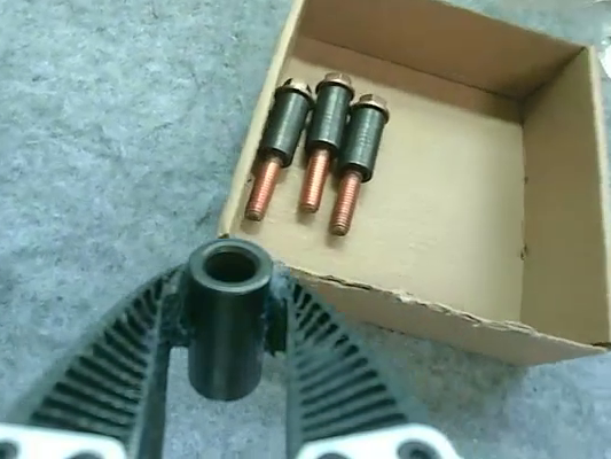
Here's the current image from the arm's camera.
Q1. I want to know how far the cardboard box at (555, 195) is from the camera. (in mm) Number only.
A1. 243

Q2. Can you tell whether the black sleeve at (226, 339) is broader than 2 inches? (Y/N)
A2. N

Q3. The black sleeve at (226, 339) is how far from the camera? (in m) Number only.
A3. 0.114

